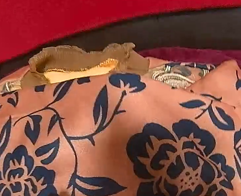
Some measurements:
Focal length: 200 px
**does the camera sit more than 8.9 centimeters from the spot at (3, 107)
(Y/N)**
Y.

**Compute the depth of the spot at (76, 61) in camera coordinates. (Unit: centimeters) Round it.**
25 centimeters.

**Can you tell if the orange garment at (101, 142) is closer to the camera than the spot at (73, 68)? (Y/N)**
Y.

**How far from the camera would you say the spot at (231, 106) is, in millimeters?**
Estimated at 140 millimeters.

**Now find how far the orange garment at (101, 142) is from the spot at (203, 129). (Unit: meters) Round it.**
roughly 0.07 meters

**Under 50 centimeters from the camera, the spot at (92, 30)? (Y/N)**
Y.

